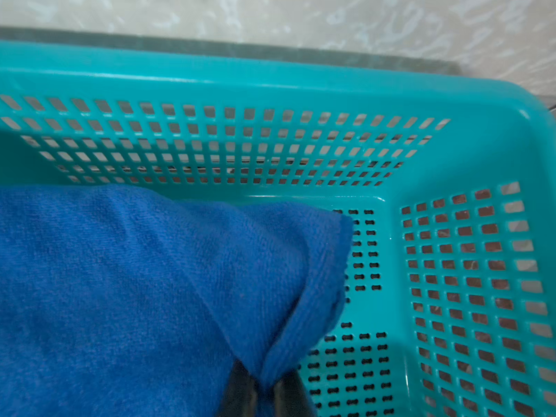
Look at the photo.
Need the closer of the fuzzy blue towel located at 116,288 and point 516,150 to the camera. The fuzzy blue towel located at 116,288
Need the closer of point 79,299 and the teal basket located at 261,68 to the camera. Point 79,299
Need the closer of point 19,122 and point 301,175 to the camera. Point 19,122
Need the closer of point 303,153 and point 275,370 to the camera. Point 275,370
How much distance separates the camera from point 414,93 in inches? 4.9 in
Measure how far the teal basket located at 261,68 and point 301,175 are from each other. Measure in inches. 3.5 in
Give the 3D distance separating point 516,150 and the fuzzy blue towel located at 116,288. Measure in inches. 8.2 in
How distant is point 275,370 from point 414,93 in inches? 5.2 in
